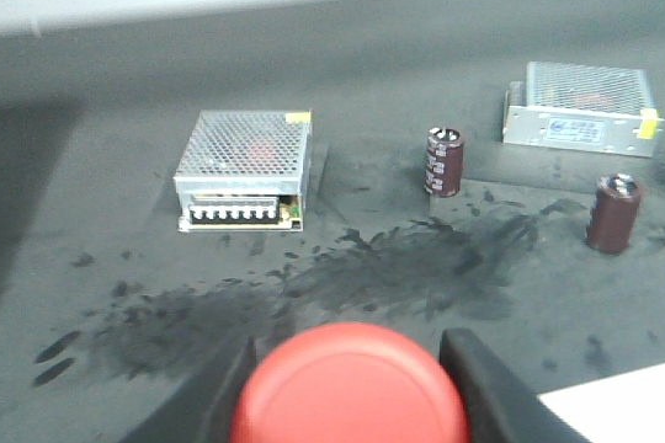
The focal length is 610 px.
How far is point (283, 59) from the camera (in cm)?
74.1
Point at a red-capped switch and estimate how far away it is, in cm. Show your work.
Position in the image: (349, 433)
Edges: (230, 432), (468, 432)
Size in the image = 468 - 230 = 238 px
Physical size ≈ 3.5 cm
Distance from the camera = focal length × physical size / size in the image = 610 × 3.5 / 238 = 9.0 cm
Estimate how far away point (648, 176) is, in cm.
52.4
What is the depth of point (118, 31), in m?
0.823
